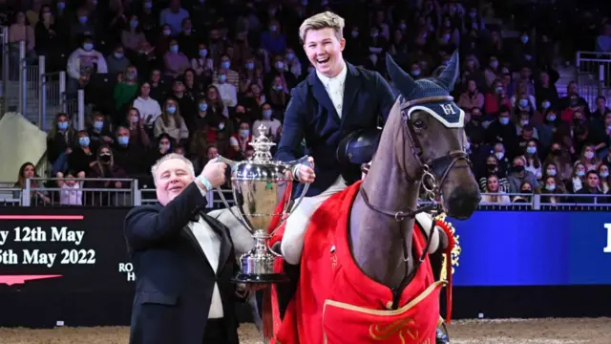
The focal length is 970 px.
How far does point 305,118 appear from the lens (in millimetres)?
4980

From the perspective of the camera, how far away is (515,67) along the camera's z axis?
56.0 feet

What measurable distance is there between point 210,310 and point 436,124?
1527 mm

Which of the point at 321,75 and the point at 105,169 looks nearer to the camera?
the point at 321,75

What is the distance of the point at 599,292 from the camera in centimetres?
1154

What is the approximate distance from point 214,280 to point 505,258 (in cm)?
685

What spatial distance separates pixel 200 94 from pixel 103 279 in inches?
156

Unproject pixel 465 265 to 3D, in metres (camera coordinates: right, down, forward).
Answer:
(1.78, 1.04, 10.78)

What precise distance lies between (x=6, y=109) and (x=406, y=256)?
989cm

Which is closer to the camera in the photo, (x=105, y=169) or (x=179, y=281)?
(x=179, y=281)

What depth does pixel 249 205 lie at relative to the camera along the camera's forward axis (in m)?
4.62

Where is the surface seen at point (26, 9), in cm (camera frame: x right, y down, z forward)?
(-415, -242, 1437)

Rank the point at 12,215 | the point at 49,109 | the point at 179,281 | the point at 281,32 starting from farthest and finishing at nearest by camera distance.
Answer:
the point at 281,32, the point at 49,109, the point at 12,215, the point at 179,281

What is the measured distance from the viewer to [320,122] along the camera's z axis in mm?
4977

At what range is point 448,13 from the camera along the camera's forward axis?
17766mm

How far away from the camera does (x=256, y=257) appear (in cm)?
461

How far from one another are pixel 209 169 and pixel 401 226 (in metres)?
0.94

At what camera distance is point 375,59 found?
50.9ft

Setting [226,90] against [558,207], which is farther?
[226,90]

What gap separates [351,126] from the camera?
4918 millimetres

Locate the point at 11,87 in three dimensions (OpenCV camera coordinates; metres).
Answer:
(-4.02, -1.16, 13.24)

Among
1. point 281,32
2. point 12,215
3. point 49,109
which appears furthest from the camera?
point 281,32

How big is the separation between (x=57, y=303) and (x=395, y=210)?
6.70 metres
